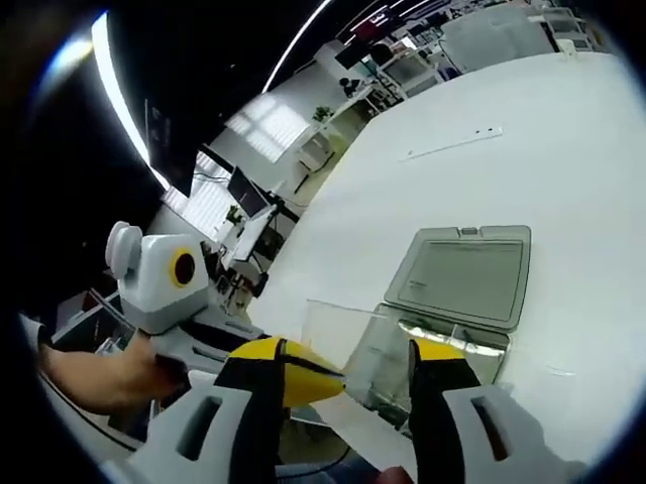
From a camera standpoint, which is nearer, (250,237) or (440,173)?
(440,173)

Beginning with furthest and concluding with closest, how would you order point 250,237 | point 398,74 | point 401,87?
point 401,87
point 398,74
point 250,237

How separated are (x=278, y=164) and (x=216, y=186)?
1.457m

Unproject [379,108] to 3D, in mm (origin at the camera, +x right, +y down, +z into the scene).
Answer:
(772, -2713, 3535)

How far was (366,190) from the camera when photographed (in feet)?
1.869

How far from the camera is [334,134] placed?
141.16 inches

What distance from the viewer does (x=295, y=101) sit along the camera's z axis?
4409 mm

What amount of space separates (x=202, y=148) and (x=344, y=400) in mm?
1073

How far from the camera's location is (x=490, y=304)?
16.9 cm

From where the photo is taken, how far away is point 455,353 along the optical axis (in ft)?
0.258

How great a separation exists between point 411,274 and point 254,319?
21.89 inches

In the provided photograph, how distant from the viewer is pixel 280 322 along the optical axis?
496 mm

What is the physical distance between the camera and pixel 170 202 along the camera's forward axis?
10.638 ft

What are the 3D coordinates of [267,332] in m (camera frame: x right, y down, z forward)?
(-0.192, 0.232, 0.511)

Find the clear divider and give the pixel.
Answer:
[349,348]

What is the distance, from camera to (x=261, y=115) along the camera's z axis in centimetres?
410.7

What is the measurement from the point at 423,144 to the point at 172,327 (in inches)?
23.83

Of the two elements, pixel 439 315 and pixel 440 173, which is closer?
pixel 439 315
